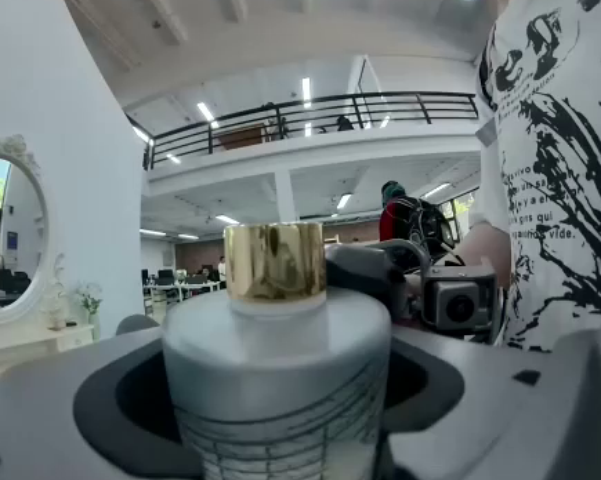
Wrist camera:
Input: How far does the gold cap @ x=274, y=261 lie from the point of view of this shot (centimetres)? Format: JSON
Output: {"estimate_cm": 7}
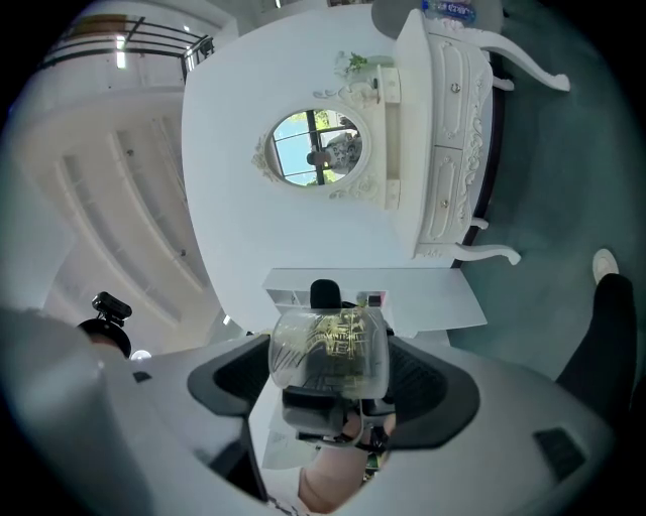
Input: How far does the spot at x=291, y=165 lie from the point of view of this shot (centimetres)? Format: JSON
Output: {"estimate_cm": 88}
